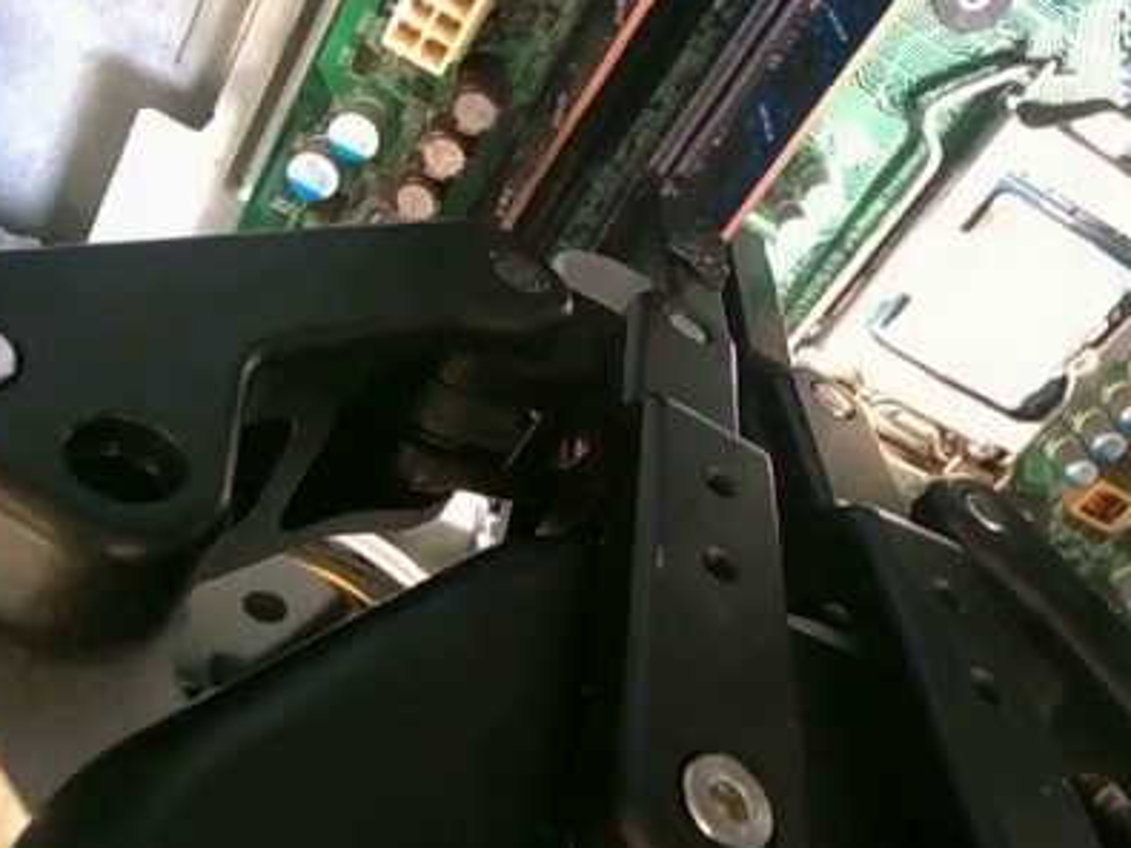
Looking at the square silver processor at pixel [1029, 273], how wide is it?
It measures about 5.4 centimeters.
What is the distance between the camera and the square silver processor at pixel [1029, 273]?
About 18.9 centimeters.
